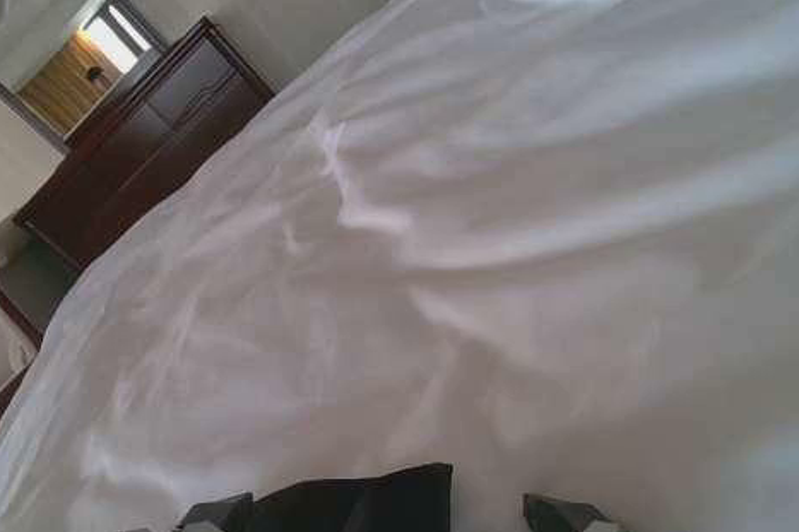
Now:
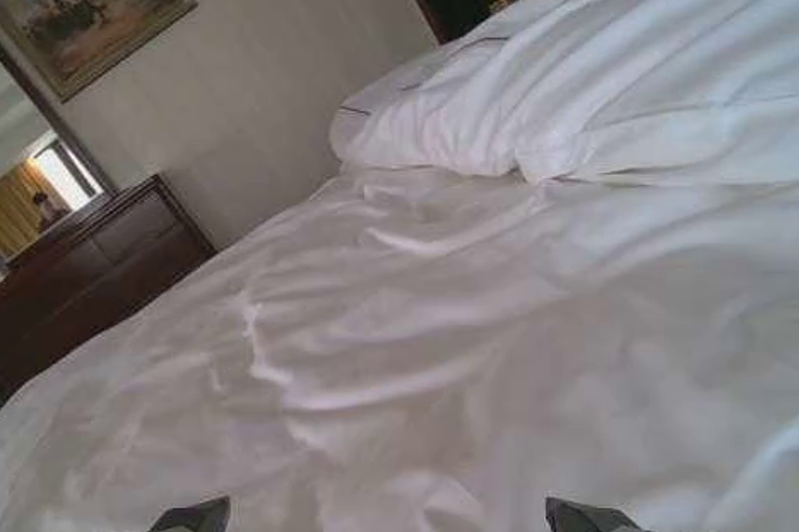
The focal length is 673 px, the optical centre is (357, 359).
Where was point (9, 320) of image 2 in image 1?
[75, 202]
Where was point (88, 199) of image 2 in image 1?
[136, 59]
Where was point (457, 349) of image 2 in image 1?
[754, 125]
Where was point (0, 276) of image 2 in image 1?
[61, 155]
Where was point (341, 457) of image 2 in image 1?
[529, 354]
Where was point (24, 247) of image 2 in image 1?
[80, 120]
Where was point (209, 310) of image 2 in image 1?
[275, 152]
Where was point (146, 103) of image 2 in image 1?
out of view
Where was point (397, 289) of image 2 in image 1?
[571, 56]
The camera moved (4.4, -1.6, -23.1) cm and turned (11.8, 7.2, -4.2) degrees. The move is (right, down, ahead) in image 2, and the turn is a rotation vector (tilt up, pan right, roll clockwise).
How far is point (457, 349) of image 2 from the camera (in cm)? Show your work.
In image 1: (754, 125)
Lens distortion: small
Without the rotation = (754, 125) rotated by (-11.8, -7.2, 4.2) degrees = (643, 305)
Disparity in x = 643 - 457 = 186 px
Pixels from centre = 643 - 357 = 286 px
Depth = (focal length × move right - pixels from centre × move ahead) / disparity = (673 × 4.4 - 286 × (-23.1)) / 186 = (2961.2 - (-6606.6)) / 186 = 9567.8 / 186 = 51.4 cm
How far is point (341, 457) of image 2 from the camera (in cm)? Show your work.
In image 1: (529, 354)
Lens distortion: small
Without the rotation = (529, 354) rotated by (-11.8, -7.2, 4.2) degrees = (439, 503)
Disparity in x = 439 - 341 = 98 px
Pixels from centre = 439 - 357 = 82 px
Depth = (focal length × move right - pixels from centre × move ahead) / disparity = (673 × 4.4 - 82 × (-23.1)) / 98 = (2961.2 - (-1894.2)) / 98 = 4855.4 / 98 = 49.5 cm
